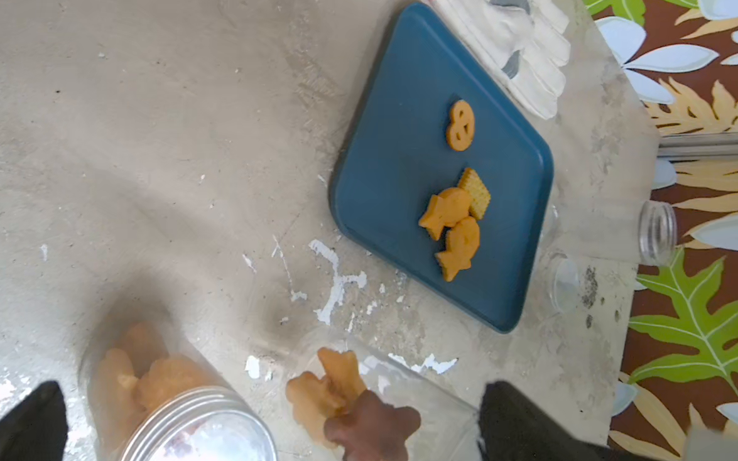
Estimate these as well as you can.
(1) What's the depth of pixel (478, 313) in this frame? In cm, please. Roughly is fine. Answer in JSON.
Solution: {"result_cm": 51}
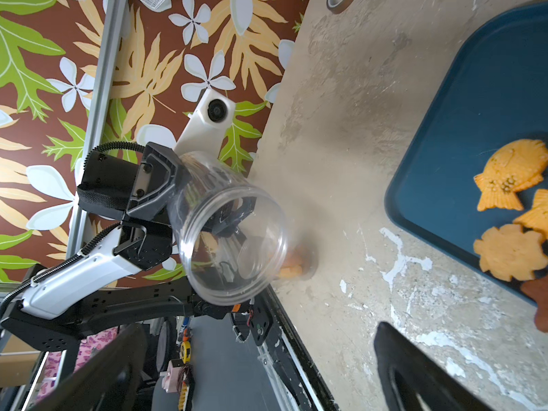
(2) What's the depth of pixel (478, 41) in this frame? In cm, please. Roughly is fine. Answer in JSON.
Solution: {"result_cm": 26}
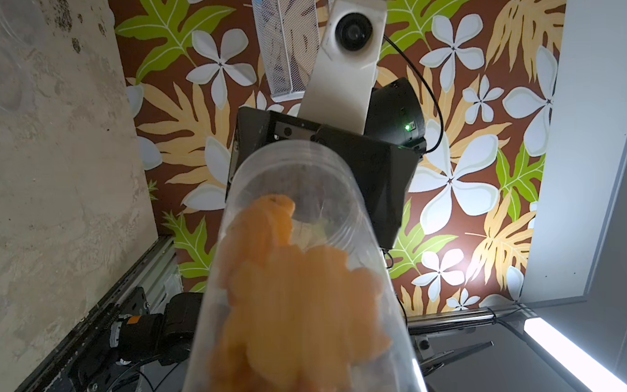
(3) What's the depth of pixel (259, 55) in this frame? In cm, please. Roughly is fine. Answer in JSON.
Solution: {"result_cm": 68}
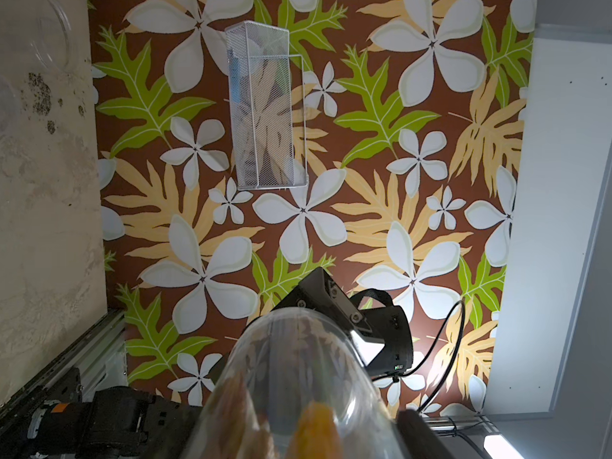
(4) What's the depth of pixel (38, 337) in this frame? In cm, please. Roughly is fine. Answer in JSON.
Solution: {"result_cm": 45}
